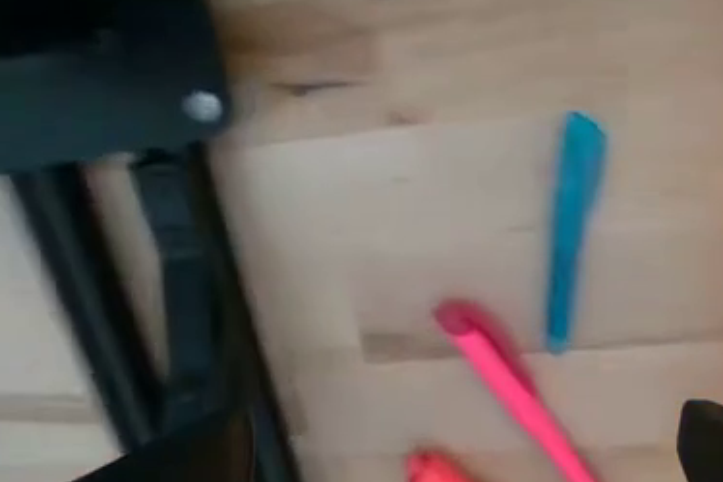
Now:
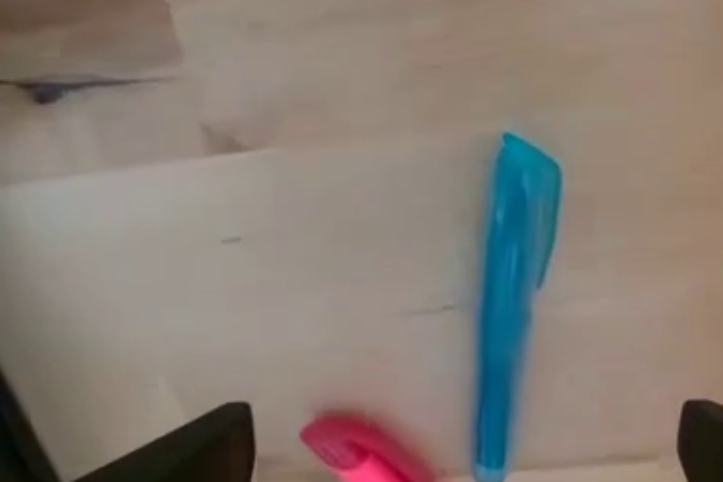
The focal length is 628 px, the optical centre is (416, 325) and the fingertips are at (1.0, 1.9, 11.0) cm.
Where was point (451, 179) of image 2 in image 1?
[537, 142]
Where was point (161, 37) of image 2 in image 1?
[368, 58]
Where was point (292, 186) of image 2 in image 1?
[439, 147]
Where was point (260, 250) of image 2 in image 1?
[414, 188]
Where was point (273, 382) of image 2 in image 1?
[414, 277]
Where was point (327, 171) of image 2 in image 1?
[461, 137]
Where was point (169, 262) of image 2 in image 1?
[358, 195]
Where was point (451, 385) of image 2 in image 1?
[533, 283]
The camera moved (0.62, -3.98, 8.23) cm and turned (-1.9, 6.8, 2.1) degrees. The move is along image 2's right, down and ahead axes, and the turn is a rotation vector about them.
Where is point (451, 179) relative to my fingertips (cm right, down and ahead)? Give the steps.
Match in image 1: (537, 142)
Lens distortion: small
With the camera's turn undone = (537, 142) rotated by (1.9, -6.8, -2.1) degrees = (455, 119)
Disparity in y = 119 - 179 = -60 px
Pixels from centre = 119 - 325 = -206 px
Depth = (focal length * move down - pixels from centre * move ahead) / disparity = (628 * (-3.98) - (-206) * 8.23) / (-60) = (-2499.44 - (-1695.38)) / (-60) = -804.06 / (-60) = 13.4 cm
Right of the camera = (x - centre x) * depth / focal length = (451 - 416) * 13.4 / 628 = 0.7 cm
Down from the camera = (y - centre y) * depth / focal length = (179 - 325) * 13.4 / 628 = -3.1 cm
Offset = (right, down, depth) - fingertips = (0.7, -3.1, 13.4) - (1.0, 1.9, 11.0) = (-0.3, -5.0, 2.4) cm
Would the fingertips close on that exact spot? no
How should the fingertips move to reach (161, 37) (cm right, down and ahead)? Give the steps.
Match in image 1: (368, 58)
Lens distortion: small
With the camera's turn undone = (368, 58) rotated by (1.9, -6.8, -2.1) degrees = (280, 32)
Disparity in x = 280 - 161 = 119 px
Pixels from centre = 280 - 416 = -136 px
Depth = (focal length * move right - pixels from centre * move ahead) / disparity = (628 * 0.62 - (-136) * 8.23) / 119 = (389.36 - (-1119.28)) / 119 = 1508.64 / 119 = 12.7 cm
Right of the camera = (x - centre x) * depth / focal length = (161 - 416) * 12.7 / 628 = -5.2 cm
Down from the camera = (y - centre y) * depth / focal length = (37 - 325) * 12.7 / 628 = -5.8 cm
Offset = (right, down, depth) - fingertips = (-5.2, -5.8, 12.7) - (1.0, 1.9, 11.0) = (-6.2, -7.7, 1.7) cm
Would the fingertips close on that exact spot? no
